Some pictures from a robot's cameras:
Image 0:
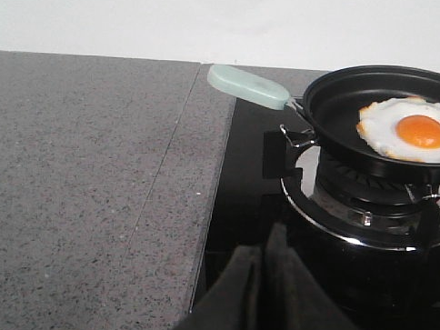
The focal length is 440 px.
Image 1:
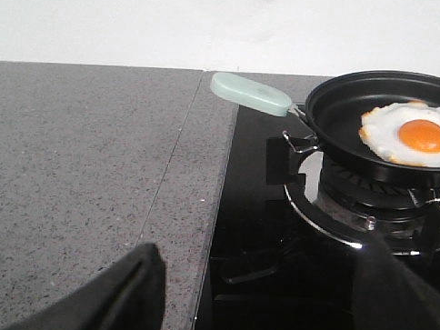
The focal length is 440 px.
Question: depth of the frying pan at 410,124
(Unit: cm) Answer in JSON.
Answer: {"answer_cm": 36.9}

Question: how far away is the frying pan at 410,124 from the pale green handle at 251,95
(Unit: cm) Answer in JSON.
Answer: {"answer_cm": 13.4}

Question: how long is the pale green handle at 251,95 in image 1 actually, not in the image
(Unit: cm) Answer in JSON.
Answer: {"answer_cm": 6.8}

